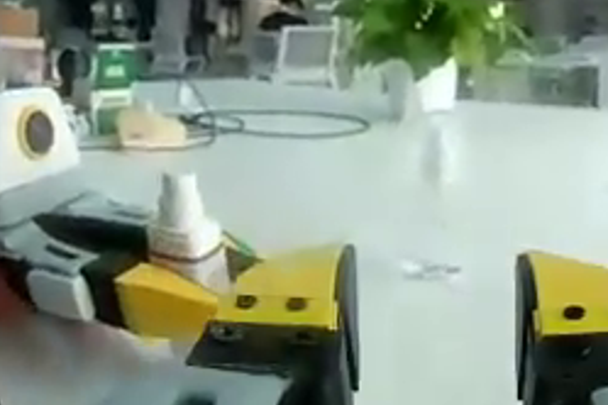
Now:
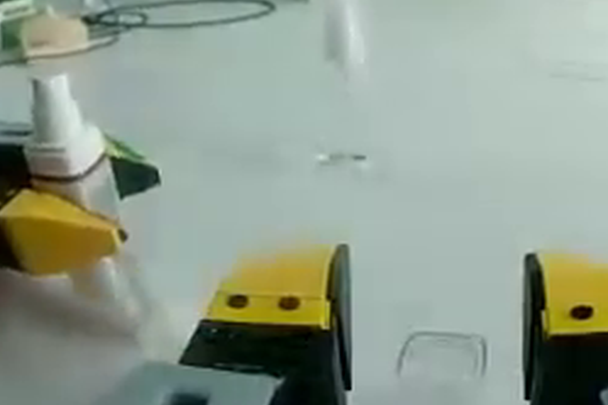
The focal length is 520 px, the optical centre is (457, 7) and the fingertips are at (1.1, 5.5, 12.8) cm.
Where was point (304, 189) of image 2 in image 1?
[397, 294]
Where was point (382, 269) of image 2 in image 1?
[462, 366]
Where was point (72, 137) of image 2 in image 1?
[192, 226]
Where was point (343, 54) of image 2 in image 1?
[437, 175]
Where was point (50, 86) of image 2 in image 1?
[180, 183]
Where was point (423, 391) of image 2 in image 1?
out of view
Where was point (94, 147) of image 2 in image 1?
[212, 237]
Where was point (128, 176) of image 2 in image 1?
[238, 265]
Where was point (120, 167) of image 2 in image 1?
[233, 256]
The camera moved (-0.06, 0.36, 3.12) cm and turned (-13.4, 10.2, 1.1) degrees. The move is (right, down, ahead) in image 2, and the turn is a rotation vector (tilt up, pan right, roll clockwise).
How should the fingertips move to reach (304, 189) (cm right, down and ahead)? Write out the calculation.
Match in image 1: (397, 294)
Lens distortion: too large to triangulate
Depth by eye ≈ 30.4 cm
Right of the camera ≈ -9.7 cm
Down from the camera ≈ 11.5 cm
From the fingertips = (right, down, depth) − fingertips = (-9.7, 11.5, 30.4) − (1.1, 5.5, 12.8) = (-10.8, 6.0, 17.6) cm
Between the fingers? no
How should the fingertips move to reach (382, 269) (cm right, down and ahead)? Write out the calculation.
Match in image 1: (462, 366)
Lens distortion: too large to triangulate
Depth by eye ≈ 22.8 cm
Right of the camera ≈ -3.6 cm
Down from the camera ≈ 12.8 cm
From the fingertips = (right, down, depth) − fingertips = (-3.6, 12.8, 22.8) − (1.1, 5.5, 12.8) = (-4.7, 7.3, 10.0) cm
Between the fingers? no
